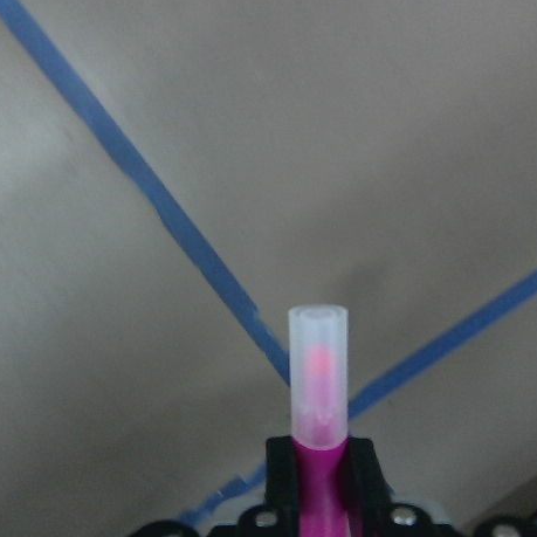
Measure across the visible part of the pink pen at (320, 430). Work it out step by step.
Physical size ~ 1.5 cm
Edge pixels: (291, 430), (346, 430)
Apparent size = 346 - 291 = 55 px
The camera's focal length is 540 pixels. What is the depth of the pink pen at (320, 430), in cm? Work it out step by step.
Distance from the camera = focal length * physical size / apparent size = 540 * 1.5 / 55 = 14.7 cm
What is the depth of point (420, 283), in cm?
23.8
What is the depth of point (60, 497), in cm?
24.1
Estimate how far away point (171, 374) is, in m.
0.23
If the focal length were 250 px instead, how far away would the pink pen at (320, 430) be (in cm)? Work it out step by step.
Distance from the camera = focal length * physical size / apparent size = 250 * 1.5 / 55 = 6.8 cm
